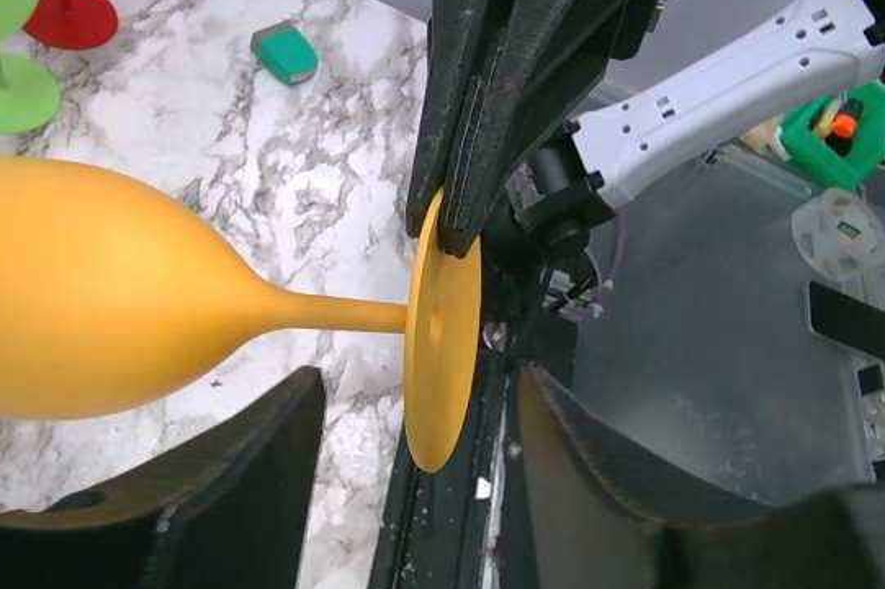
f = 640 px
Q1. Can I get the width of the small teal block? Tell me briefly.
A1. It's about 4.9 cm across.

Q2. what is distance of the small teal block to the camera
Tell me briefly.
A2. The camera is 57.7 cm from the small teal block.

